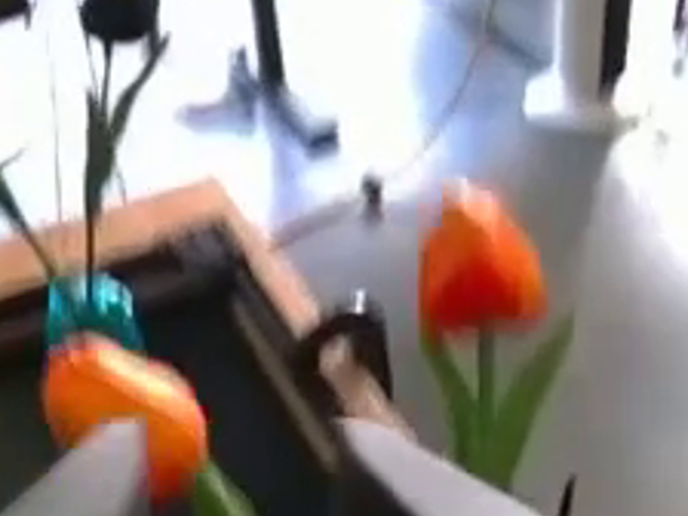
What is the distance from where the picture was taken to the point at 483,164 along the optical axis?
2.544m

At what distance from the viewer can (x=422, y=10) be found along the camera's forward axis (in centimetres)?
333.4

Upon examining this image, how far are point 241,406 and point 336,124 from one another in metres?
2.130

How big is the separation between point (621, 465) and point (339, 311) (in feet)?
3.900

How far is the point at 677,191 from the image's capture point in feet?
7.768

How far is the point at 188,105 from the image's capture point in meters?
2.983

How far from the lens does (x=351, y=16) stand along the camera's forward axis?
11.060ft

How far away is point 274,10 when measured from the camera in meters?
2.888

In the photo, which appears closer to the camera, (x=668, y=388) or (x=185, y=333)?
(x=185, y=333)

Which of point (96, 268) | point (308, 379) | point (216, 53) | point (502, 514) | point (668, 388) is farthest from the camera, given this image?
point (216, 53)

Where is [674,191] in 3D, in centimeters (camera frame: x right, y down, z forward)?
(71.1, -14.3, 236.9)

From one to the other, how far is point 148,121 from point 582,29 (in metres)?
1.224

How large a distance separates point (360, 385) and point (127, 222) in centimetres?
28.6

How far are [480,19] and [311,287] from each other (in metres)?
1.371

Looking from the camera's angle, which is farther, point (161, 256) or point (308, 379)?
point (161, 256)

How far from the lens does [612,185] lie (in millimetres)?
2418

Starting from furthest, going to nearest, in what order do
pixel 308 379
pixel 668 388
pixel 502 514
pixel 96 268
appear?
pixel 668 388 → pixel 96 268 → pixel 308 379 → pixel 502 514

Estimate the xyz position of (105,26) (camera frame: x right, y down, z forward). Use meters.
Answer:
(-0.110, -0.106, 0.449)

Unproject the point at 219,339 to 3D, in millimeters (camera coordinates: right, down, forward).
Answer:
(-93, 60, 730)

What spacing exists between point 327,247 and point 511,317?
6.643 ft

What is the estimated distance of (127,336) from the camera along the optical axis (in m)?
0.586

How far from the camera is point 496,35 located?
3105mm
